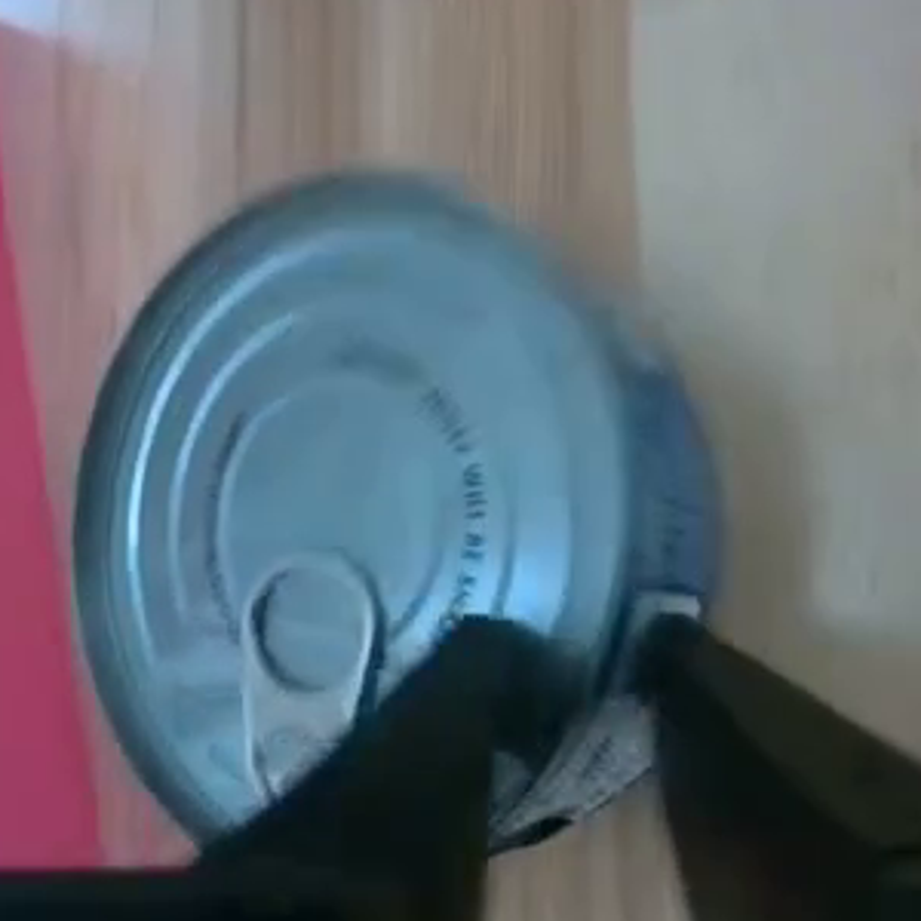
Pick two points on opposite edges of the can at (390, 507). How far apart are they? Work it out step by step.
True size ≈ 7.8 cm
Edge pixels: (82, 498), (717, 517)
Size in the image = √((717 − 82)² + (517 − 498)²) = 635 px
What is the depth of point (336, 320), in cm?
11.2
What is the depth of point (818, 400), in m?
0.118
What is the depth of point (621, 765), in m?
0.107
